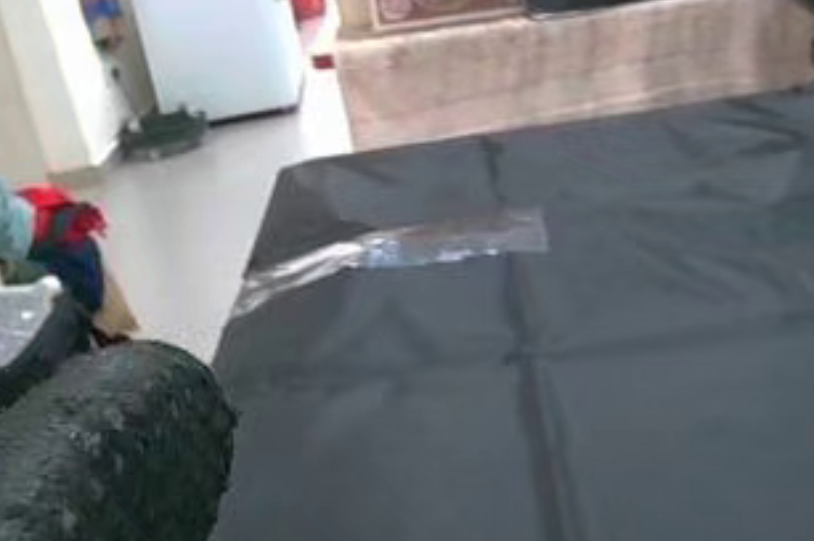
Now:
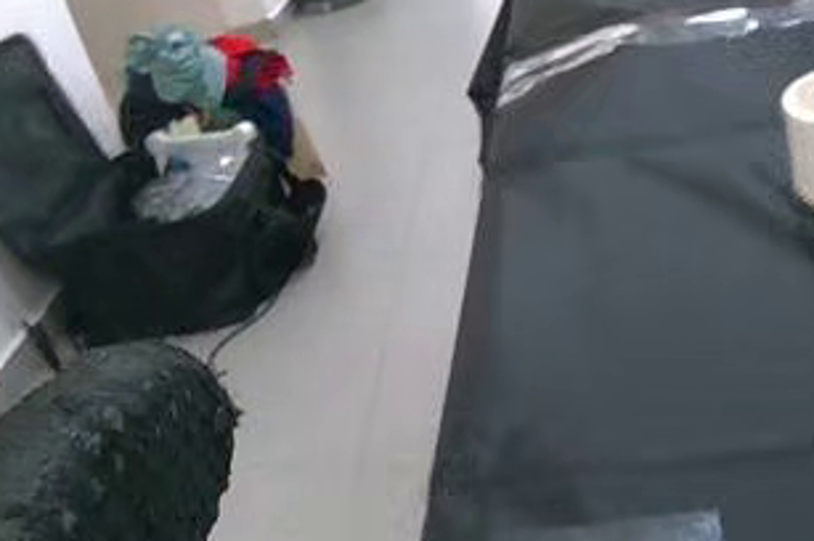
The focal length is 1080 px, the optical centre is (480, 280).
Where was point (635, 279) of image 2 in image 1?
[299, 529]
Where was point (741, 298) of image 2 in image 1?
out of view
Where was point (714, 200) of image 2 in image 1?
[392, 441]
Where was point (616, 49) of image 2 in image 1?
[340, 269]
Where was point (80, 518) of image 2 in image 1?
on the gripper
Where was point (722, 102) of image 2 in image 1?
[425, 333]
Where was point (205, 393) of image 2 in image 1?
on the gripper
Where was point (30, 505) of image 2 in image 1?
on the gripper
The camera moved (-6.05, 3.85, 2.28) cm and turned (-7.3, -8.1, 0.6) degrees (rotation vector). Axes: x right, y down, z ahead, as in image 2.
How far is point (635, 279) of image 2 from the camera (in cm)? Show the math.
Match in image 1: (299, 529)
Lens distortion: small
Without the rotation = (299, 529) rotated by (7.3, 8.1, -0.6) degrees = (457, 386)
Disparity in x = 457 - 635 = -178 px
Pixels from centre = 457 - 480 = -23 px
Depth = (focal length * move right - pixels from centre * move ahead) / disparity = (1080 * (-6.05) - (-23) * 2.28) / (-178) = (-6534 - (-52.44)) / (-178) = -6481.56 / (-178) = 36.4 cm
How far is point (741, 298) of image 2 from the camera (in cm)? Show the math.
Match in image 1: out of view, so can't triangulate
Depth by eye ~ 34.0 cm
